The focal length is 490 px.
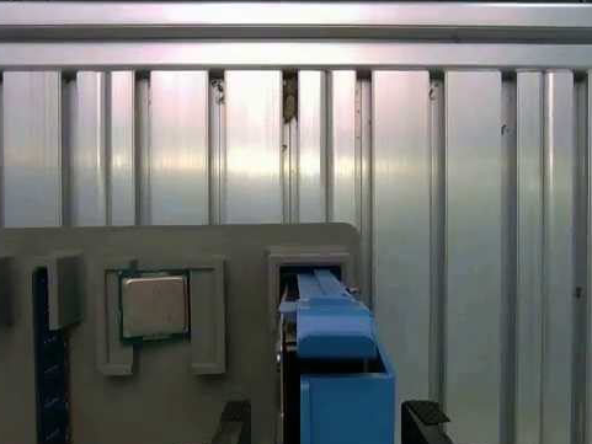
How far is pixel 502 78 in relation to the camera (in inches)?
10.73

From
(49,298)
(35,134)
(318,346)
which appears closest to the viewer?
(318,346)

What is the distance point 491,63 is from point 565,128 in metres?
0.05

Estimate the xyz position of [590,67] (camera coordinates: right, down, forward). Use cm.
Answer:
(16.2, -8.5, 26.7)

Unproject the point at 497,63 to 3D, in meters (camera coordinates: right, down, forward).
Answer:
(0.111, -0.087, 0.267)

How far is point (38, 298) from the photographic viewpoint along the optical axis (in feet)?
0.76

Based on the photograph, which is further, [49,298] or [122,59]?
[122,59]

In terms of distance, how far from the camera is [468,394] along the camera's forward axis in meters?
0.27

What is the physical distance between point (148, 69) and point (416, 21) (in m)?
0.15

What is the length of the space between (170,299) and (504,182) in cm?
19.1

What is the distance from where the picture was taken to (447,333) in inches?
10.49

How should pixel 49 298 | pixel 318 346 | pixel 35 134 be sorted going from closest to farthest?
pixel 318 346, pixel 49 298, pixel 35 134

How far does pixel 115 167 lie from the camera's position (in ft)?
0.87

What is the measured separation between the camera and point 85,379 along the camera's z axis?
0.26 meters

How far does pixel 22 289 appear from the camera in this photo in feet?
0.83

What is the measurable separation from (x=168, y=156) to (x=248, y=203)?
5.0cm

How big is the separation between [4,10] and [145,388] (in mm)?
216

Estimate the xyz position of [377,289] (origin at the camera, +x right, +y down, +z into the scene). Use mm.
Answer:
(44, 37, 266)

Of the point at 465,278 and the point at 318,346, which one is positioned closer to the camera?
the point at 318,346

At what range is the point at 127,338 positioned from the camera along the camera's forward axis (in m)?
0.25

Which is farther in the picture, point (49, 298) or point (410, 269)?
point (410, 269)

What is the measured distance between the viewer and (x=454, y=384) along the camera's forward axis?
26.6 centimetres

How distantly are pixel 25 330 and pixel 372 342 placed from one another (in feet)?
0.72
